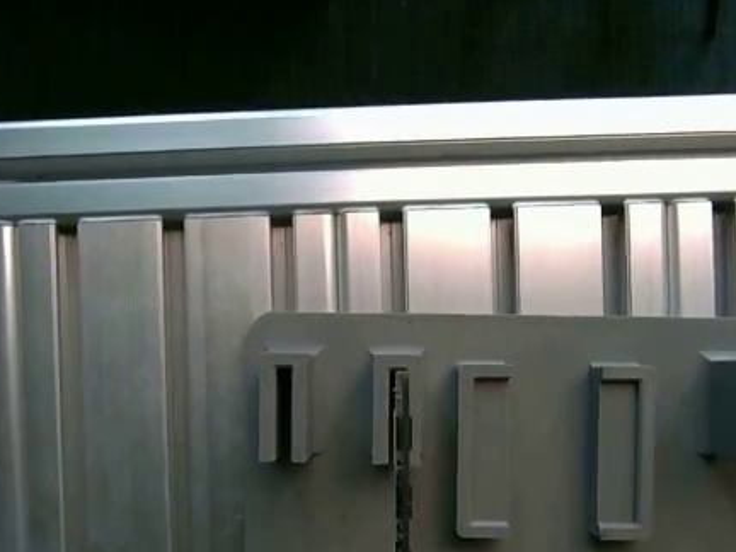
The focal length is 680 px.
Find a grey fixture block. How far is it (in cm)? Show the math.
Location: (622, 389)
Endpoints: (620, 541), (624, 364)
Apparent span = √((624 - 620)² + (541 - 364)²) = 177 px
Real span ≈ 5.9 cm
Distance = focal length · real span / apparent span = 680 · 5.9 / 177 = 22.7 cm
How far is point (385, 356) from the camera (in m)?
0.224
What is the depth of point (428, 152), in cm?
24.5
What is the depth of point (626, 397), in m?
0.225
